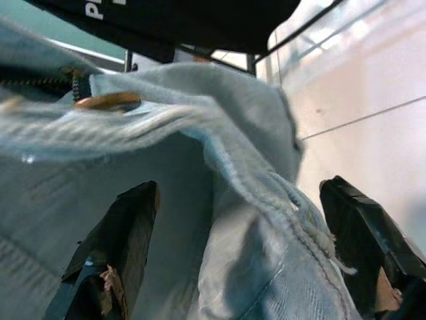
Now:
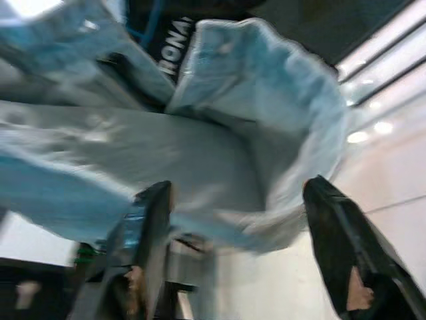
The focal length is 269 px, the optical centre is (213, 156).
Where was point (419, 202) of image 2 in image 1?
[388, 113]
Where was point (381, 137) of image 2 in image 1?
[358, 42]
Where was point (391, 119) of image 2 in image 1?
[371, 19]
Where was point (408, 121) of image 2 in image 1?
[389, 21]
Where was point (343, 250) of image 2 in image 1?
on the gripper
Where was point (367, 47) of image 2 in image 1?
out of view
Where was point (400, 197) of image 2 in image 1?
[370, 108]
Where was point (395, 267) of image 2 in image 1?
on the gripper
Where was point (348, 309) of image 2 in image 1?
on the gripper
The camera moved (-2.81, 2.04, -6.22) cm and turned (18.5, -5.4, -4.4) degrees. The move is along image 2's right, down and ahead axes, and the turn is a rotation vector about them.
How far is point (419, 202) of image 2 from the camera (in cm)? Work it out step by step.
Match in image 1: (388, 113)
Lens distortion: small
With the camera's turn undone = (388, 113) rotated by (-18.5, 5.4, 4.4) degrees = (428, 216)
Disparity in y = 216 - 202 = 14 px
Pixels from centre = 216 - 156 = 60 px
Depth = (focal length * move down - pixels from centre * move ahead) / disparity = (269 * 2.04 - 60 * (-6.22)) / 14 = (548.76 - (-373.2)) / 14 = 921.96 / 14 = 65.9 cm
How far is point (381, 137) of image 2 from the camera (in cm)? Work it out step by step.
Match in image 1: (358, 42)
Lens distortion: small
With the camera's turn undone = (358, 42) rotated by (-18.5, 5.4, 4.4) degrees = (385, 143)
Disparity in y = 143 - 137 = 6 px, too small to triangulate
Depth by eye ~ 79.0 cm
